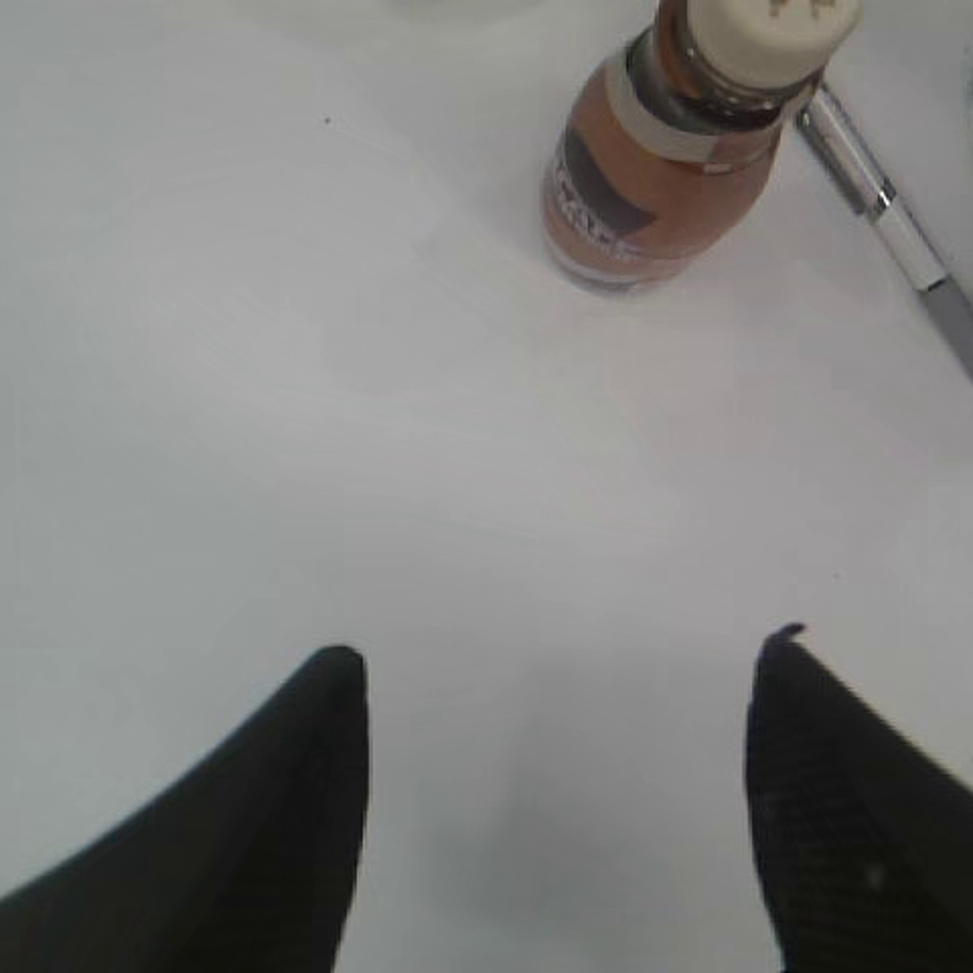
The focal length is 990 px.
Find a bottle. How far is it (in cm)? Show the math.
Pixel: (663, 161)
Edge pixels: (597, 72), (769, 168)
Size in pixels = sqrt((769 - 597)^2 + (168 - 72)^2) = 197 px
True size ≈ 5.0 cm
Depth = focal length * true size / size in pixels = 990 * 5.0 / 197 = 25.1 cm
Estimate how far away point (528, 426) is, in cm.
34.6
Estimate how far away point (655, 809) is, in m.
0.348
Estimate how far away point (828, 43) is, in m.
0.191
